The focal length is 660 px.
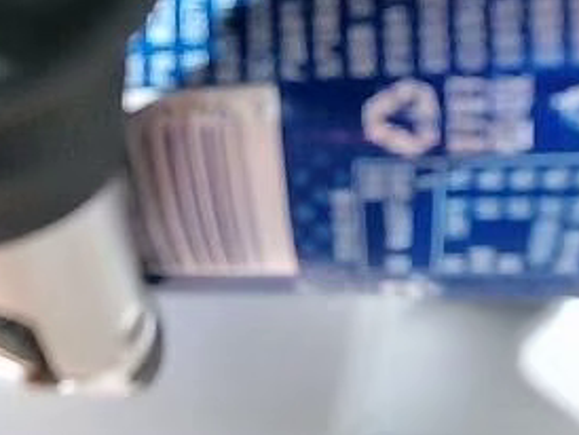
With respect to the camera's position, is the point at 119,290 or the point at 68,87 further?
the point at 119,290

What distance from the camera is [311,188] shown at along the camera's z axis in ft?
0.28

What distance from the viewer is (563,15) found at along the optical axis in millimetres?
76

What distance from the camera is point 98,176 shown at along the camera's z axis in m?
0.07

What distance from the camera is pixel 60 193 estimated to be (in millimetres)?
68

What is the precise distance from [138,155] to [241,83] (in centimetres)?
1.8

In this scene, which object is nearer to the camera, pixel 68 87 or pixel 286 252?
pixel 68 87

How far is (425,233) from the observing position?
0.09 meters

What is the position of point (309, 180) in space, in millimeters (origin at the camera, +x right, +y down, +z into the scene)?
(2, -5, 85)

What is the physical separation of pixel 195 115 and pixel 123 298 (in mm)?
27

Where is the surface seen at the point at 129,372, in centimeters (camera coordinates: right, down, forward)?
(-2.4, 2.3, 10.0)

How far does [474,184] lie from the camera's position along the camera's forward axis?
8.2 centimetres

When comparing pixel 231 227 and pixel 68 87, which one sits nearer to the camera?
pixel 68 87

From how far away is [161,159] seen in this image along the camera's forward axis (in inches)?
3.40

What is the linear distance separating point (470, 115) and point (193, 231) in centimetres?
4.0

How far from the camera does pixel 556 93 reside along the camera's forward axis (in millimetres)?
78

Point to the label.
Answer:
[470,106]
